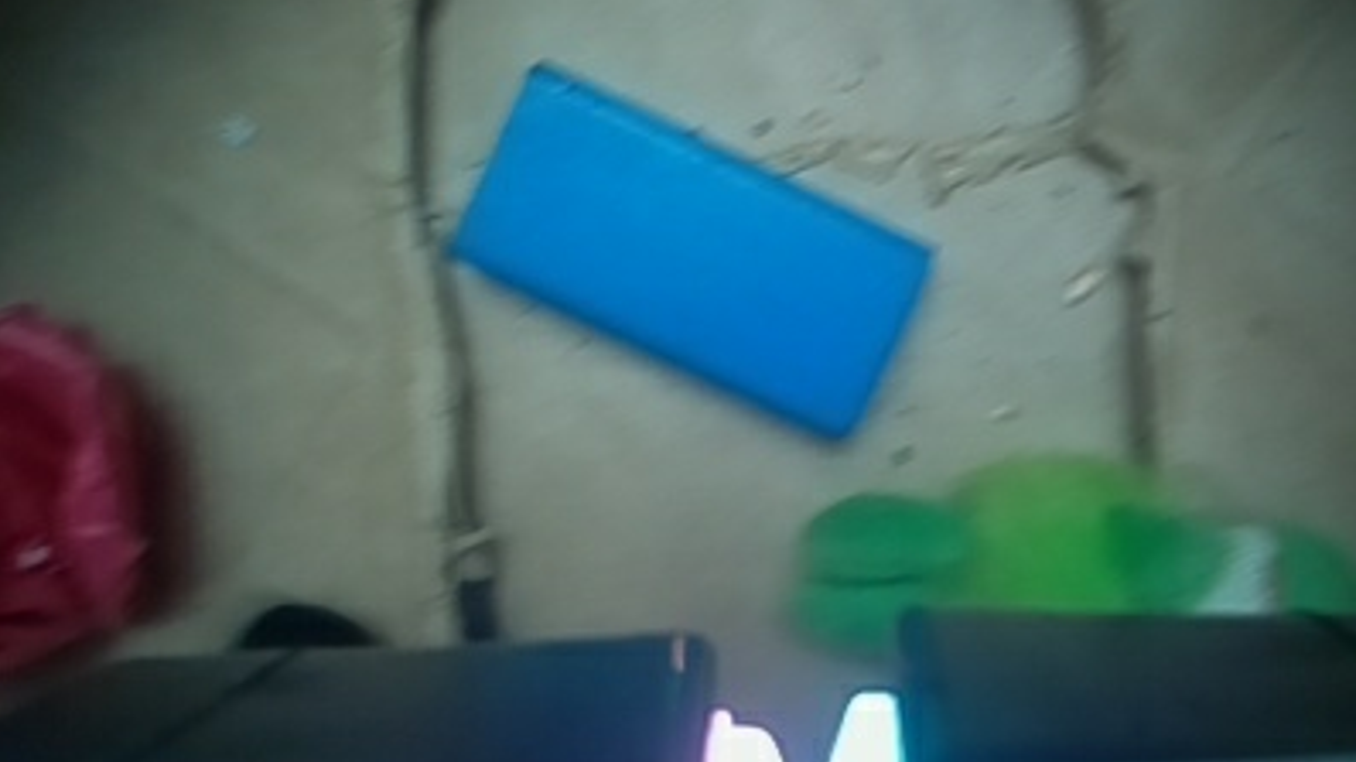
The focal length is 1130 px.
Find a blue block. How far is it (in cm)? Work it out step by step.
Position in the image: (619, 216)
Edge pixels: (492, 159), (893, 349)
Size in pixels = √((893 − 492)² + (349 − 159)²) = 444 px
Physical size ≈ 6.3 cm
Depth = focal length × physical size / size in pixels = 1130 × 6.3 / 444 = 16.0 cm
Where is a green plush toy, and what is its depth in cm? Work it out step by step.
Position in the image: (1053, 531)
Edge pixels: (800, 567), (1283, 526)
Size in pixels = √((1283 − 800)² + (567 − 526)²) = 485 px
Physical size ≈ 7.0 cm
Depth = focal length × physical size / size in pixels = 1130 × 7.0 / 485 = 16.3 cm
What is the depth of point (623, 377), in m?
0.17
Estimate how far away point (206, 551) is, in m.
0.18
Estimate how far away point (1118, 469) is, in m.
0.17
